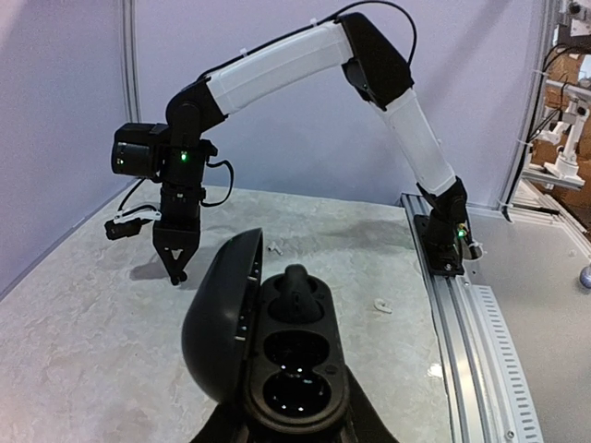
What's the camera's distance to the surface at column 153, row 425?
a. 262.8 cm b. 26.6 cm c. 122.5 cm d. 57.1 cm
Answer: b
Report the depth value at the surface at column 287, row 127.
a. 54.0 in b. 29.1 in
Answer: b
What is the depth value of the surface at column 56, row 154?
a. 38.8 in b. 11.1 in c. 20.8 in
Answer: c
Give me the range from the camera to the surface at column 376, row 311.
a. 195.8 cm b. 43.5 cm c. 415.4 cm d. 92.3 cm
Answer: b
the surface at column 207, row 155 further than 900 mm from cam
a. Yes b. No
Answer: b
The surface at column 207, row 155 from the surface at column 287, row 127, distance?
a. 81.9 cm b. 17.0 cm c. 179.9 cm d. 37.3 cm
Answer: d
